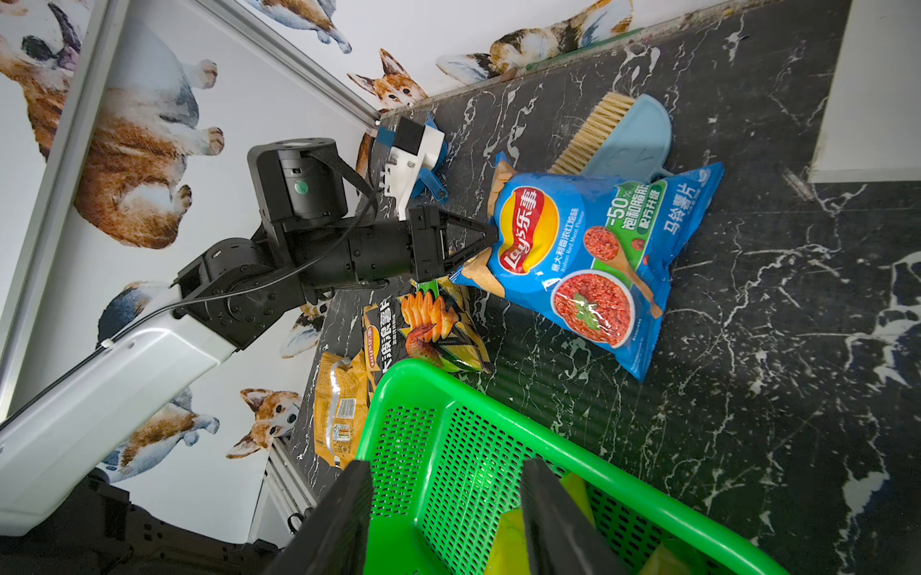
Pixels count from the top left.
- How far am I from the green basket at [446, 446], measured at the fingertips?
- Around 13.8 in to the green basket at [446, 446].
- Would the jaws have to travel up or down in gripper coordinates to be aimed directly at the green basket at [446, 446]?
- Move down.
